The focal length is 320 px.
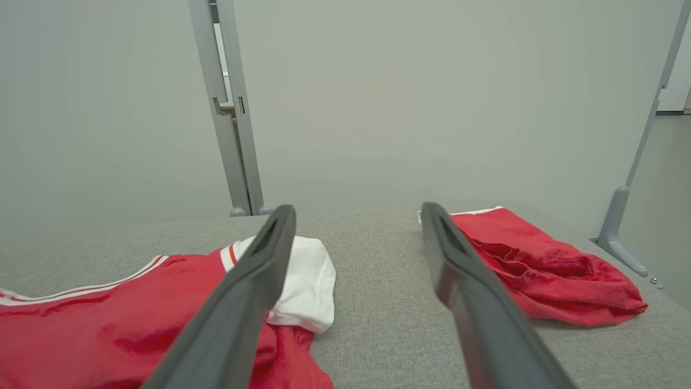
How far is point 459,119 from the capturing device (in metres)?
0.716

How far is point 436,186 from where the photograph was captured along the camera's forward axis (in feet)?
2.568

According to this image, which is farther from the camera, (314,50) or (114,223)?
(114,223)

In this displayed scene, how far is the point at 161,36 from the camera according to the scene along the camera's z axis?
60.7 centimetres

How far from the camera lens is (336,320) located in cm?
27.8

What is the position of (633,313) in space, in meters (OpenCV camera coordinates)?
(0.259, 0.108, 0.275)

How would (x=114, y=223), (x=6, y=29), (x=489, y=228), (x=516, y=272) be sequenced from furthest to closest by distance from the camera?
(x=114, y=223), (x=6, y=29), (x=489, y=228), (x=516, y=272)

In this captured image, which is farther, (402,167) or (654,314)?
(402,167)

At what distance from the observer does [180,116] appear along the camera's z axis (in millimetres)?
678

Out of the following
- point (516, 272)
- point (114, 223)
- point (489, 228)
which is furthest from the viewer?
point (114, 223)

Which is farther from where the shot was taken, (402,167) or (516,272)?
(402,167)

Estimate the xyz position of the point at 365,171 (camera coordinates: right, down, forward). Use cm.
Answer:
(4.8, -5.7, 75.5)

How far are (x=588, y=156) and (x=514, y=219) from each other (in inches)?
22.42

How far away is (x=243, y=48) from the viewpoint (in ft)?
2.065

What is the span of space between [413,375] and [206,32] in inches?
26.55

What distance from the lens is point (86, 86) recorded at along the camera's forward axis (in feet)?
2.089

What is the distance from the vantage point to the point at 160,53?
0.621 meters

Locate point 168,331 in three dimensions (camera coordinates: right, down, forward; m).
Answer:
(-0.113, 0.088, 0.201)

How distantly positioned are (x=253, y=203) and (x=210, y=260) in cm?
49.7

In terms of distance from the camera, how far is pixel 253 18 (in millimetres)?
607

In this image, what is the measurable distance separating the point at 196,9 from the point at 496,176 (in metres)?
0.759

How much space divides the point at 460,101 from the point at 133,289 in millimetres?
680

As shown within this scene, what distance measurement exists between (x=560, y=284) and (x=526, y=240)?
88 millimetres
